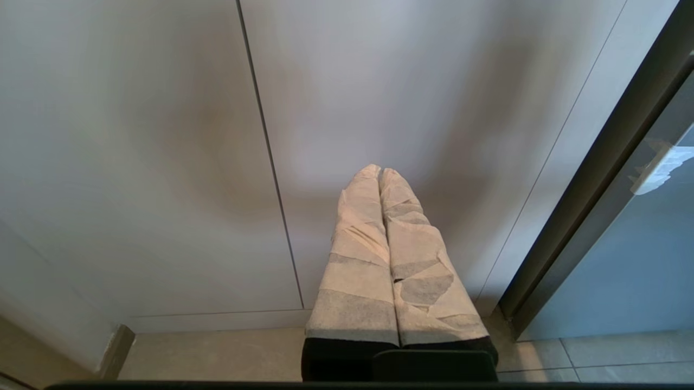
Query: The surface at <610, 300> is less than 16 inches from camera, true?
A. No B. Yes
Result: A
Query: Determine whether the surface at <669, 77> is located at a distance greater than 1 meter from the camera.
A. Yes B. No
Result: B
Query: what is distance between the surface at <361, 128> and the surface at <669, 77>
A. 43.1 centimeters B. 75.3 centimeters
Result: A
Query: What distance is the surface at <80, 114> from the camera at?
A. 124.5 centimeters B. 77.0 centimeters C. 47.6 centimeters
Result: C
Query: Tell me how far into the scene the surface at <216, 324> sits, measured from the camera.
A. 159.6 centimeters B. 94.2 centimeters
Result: B
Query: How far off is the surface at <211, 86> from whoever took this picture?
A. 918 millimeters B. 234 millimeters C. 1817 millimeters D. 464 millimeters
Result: D
